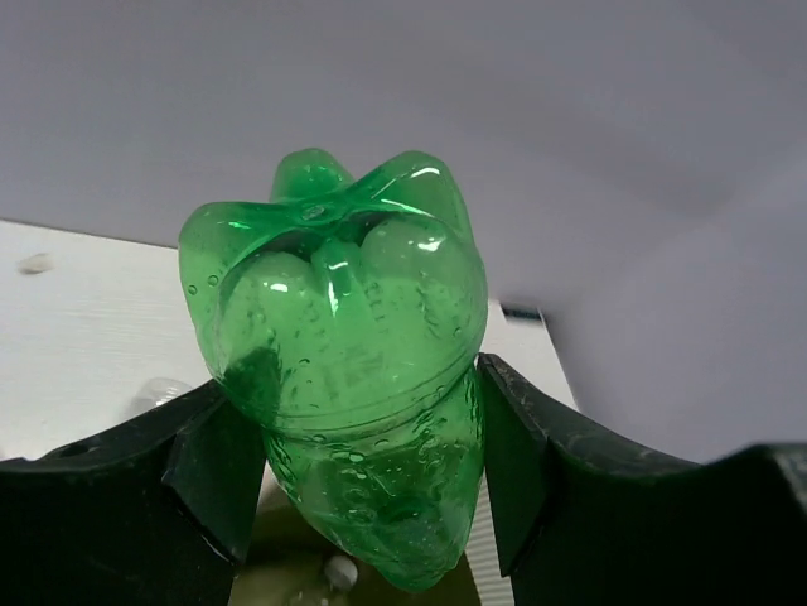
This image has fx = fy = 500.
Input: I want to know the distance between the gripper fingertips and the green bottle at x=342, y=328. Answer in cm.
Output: 5.7 centimetres.
